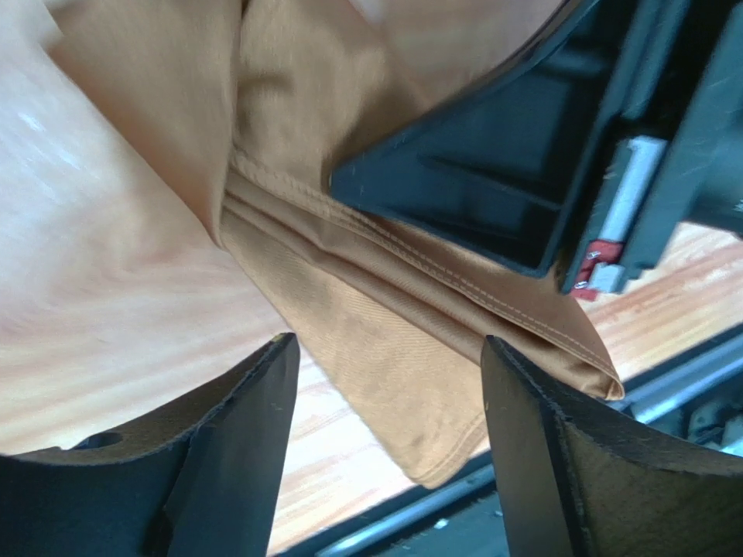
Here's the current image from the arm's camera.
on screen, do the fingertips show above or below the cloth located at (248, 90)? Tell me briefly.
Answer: In the shot, the fingertips are below the cloth located at (248, 90).
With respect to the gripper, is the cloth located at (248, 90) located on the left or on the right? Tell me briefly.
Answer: Left!
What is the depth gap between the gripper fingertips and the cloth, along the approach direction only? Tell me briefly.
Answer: 78 millimeters in the pointing direction.
